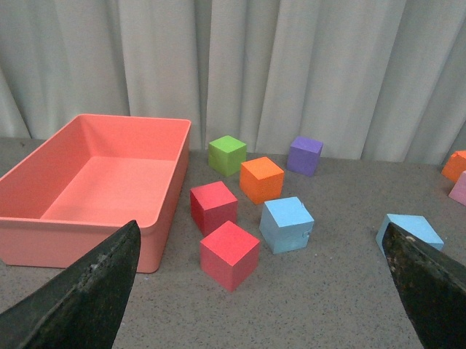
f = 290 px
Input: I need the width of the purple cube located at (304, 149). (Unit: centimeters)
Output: 6.6 centimeters.
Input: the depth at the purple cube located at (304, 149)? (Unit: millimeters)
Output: 630 millimeters.
